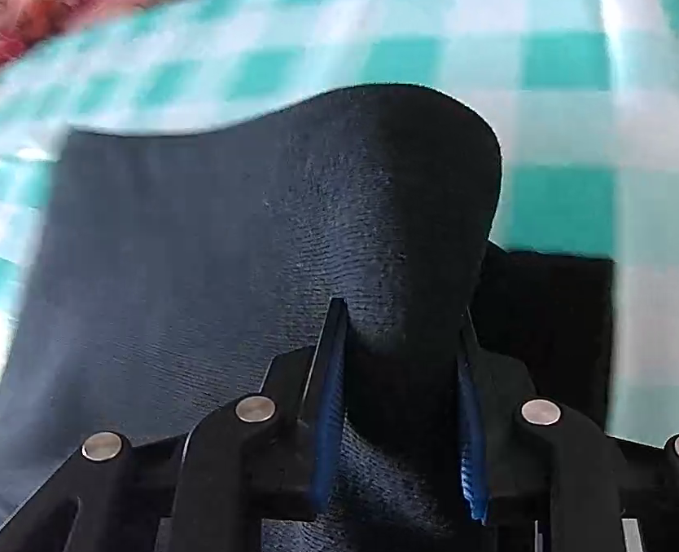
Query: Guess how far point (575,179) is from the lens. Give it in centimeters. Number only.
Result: 22.6
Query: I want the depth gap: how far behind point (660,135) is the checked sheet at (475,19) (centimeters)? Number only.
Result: 8.6
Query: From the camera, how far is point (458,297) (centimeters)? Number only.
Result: 10.9
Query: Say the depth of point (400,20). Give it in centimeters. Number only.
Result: 32.6
